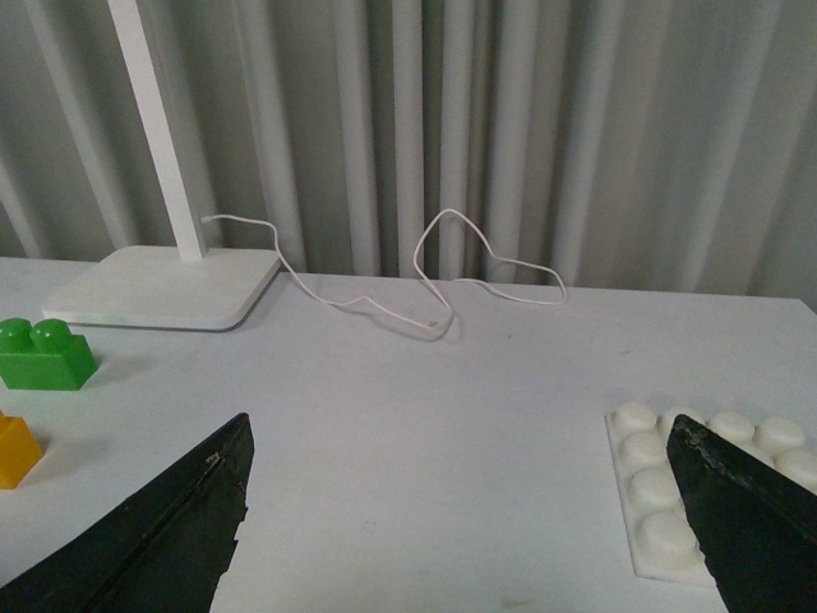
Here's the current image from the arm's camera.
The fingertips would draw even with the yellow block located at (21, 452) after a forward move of 174 mm.
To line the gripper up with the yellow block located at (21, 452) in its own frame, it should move 275 mm to the left and 187 mm down.
